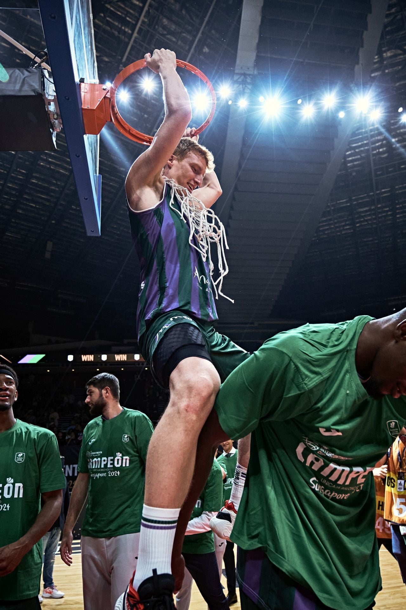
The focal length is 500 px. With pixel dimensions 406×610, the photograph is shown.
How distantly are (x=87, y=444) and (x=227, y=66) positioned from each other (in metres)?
7.99

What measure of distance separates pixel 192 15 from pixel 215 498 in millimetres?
7800

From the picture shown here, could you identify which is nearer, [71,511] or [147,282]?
[147,282]

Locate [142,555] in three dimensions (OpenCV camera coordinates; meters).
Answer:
(-0.18, 0.76, 1.52)

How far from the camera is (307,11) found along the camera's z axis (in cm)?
884

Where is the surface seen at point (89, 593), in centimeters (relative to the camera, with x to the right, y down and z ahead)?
(-88, 223, 386)

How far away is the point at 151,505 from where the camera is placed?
1.54 metres

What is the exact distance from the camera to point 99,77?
29.6ft

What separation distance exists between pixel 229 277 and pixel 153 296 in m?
12.2

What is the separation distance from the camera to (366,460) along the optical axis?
5.30ft

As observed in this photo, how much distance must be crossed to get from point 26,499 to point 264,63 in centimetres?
898

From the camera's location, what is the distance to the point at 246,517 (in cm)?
158

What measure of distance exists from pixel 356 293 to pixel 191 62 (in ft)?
32.1

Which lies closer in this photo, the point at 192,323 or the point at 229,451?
the point at 192,323

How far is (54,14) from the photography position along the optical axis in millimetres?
2221

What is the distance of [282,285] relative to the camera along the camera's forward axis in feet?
50.9

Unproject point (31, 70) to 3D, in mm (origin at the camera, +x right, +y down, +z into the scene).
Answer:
(-1078, -1470, 3125)

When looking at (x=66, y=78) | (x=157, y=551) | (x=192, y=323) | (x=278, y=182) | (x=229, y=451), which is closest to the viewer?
(x=157, y=551)

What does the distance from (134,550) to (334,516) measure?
2745 millimetres

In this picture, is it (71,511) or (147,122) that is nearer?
(71,511)

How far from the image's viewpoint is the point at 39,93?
3.11 meters

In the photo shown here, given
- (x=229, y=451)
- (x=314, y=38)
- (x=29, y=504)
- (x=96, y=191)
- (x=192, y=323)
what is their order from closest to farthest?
(x=192, y=323), (x=29, y=504), (x=96, y=191), (x=229, y=451), (x=314, y=38)

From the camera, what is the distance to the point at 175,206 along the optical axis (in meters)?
2.45
